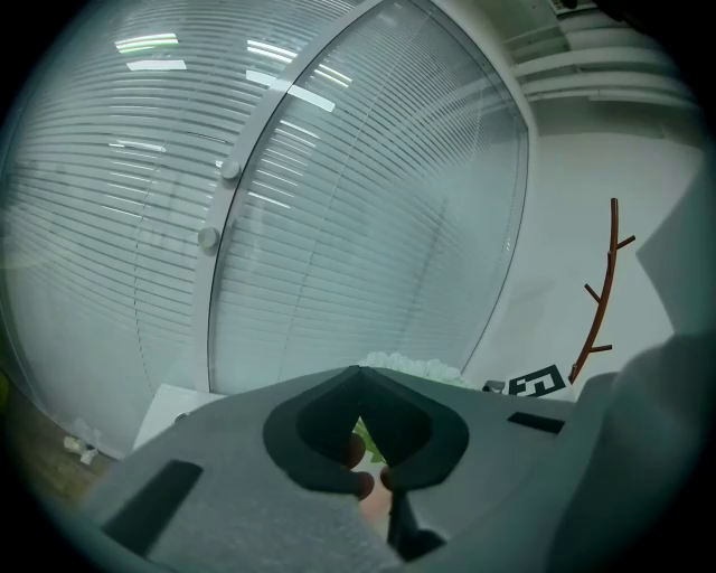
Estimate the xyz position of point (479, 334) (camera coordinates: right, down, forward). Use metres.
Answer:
(0.640, 0.262, 0.769)

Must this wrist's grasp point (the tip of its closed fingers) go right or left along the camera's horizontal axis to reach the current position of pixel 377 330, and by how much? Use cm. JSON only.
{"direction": "right", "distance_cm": 4.1}

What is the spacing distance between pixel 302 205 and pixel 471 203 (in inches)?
20.92

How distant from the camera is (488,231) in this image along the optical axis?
1.832 ft

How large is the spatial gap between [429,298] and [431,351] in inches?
9.42

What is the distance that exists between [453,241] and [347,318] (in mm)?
393

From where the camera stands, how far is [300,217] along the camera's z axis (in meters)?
0.283

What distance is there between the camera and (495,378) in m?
0.689

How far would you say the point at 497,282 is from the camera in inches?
27.95

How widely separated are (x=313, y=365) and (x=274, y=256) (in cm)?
26.7

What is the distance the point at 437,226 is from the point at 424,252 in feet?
0.280

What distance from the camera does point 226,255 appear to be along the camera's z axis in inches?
9.59

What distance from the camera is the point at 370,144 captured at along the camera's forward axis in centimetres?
29.0

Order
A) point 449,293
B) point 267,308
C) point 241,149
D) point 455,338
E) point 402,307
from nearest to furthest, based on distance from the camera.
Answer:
point 241,149
point 267,308
point 402,307
point 449,293
point 455,338

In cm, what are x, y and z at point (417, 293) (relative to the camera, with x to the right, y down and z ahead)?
(16.5, 2.5, 45.8)

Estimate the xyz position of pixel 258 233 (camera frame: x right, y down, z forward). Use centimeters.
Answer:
(-17.2, -8.9, 25.9)

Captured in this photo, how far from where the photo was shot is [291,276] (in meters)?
0.306

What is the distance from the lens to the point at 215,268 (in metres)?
0.226

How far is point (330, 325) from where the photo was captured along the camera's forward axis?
369 mm

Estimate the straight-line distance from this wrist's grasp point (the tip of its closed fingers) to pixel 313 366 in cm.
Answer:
32.8

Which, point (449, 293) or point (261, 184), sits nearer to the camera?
point (261, 184)

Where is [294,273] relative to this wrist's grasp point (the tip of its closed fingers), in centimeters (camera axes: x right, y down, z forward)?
(-12.9, -7.5, 19.7)

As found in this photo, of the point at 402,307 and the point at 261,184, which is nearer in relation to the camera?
the point at 261,184

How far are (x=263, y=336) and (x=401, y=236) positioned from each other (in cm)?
37.4

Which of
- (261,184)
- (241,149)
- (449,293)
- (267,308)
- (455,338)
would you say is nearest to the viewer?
(241,149)

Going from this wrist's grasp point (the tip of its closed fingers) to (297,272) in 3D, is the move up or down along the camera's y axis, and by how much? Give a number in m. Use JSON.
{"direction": "up", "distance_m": 0.077}

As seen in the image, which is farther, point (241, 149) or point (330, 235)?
point (330, 235)
